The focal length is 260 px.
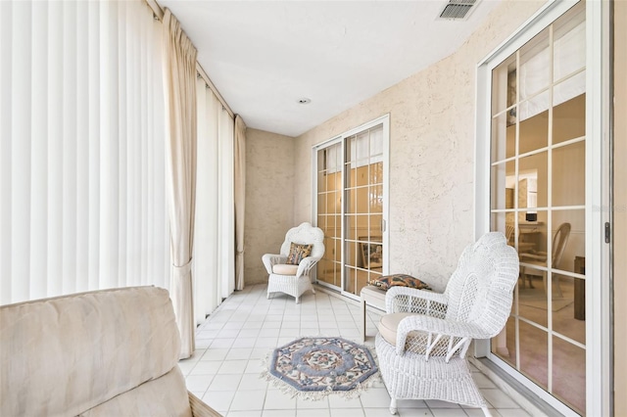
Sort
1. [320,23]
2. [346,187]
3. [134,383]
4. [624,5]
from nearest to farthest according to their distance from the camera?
[134,383], [624,5], [320,23], [346,187]

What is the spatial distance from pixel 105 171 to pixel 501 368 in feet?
9.83

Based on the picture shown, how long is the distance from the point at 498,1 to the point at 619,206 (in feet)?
5.25

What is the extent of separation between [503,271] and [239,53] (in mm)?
2747

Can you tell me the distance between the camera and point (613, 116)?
1235 mm

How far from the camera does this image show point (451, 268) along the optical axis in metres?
2.38

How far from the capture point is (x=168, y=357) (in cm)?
96

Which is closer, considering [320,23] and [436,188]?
[320,23]

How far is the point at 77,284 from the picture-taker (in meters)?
1.31

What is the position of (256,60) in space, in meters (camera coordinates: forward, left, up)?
(2.59, 0.57, 1.48)

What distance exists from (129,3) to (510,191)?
116 inches

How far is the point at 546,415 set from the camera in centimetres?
149

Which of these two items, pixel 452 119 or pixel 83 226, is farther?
pixel 452 119

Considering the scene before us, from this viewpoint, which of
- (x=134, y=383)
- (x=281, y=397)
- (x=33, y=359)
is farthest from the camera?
(x=281, y=397)

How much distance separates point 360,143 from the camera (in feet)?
12.6

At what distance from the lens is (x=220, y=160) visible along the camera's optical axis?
3.55 m

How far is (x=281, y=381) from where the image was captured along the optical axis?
1.88 m

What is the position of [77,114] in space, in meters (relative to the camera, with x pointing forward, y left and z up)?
(1.32, 1.20, 0.48)

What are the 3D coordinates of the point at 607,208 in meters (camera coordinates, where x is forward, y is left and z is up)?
(1.24, -1.41, 0.00)

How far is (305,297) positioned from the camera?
399 centimetres

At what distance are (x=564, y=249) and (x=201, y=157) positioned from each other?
126 inches

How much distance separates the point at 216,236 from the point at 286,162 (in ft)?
7.23

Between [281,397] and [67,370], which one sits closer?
[67,370]
